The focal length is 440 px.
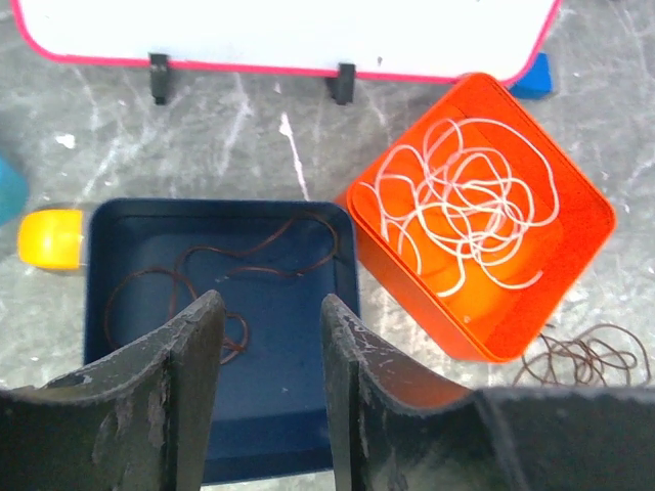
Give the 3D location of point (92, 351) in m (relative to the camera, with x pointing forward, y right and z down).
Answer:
(0.274, -0.153, 0.069)

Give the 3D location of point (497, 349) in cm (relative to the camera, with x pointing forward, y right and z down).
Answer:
(37.5, 13.9, 8.6)

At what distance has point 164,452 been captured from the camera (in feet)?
0.246

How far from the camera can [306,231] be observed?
372mm

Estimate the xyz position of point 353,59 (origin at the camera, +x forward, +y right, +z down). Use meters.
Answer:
(0.368, 0.021, -0.153)

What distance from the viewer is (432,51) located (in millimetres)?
379

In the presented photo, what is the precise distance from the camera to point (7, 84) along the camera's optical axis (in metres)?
0.322

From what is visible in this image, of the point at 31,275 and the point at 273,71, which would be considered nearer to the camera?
the point at 31,275

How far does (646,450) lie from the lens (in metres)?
0.033

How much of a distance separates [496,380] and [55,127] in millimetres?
426

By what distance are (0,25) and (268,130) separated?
9.00 inches

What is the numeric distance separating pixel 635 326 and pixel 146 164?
0.484 metres

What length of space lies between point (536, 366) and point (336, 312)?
1.189 ft

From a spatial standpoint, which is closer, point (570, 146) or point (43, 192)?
point (43, 192)

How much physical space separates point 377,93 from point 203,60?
165mm

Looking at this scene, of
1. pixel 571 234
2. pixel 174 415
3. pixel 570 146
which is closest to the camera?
pixel 174 415

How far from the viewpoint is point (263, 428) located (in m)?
0.333

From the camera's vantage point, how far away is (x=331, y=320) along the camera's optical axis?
115 millimetres

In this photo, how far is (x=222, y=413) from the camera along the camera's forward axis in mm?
326

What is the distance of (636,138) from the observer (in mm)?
508

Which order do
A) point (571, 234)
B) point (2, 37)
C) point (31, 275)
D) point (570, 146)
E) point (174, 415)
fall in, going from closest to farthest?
point (174, 415) < point (31, 275) < point (2, 37) < point (571, 234) < point (570, 146)

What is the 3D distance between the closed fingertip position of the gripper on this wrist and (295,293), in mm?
213

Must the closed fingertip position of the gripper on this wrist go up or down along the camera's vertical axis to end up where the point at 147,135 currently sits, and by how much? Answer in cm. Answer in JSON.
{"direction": "up", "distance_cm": 10.8}

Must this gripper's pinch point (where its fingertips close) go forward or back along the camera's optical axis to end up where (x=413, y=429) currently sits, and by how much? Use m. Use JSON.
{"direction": "back", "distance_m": 0.101}

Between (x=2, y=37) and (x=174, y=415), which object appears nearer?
(x=174, y=415)

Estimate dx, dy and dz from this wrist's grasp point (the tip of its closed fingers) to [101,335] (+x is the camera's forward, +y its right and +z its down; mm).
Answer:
(150, -140, 45)

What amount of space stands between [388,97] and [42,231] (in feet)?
1.034
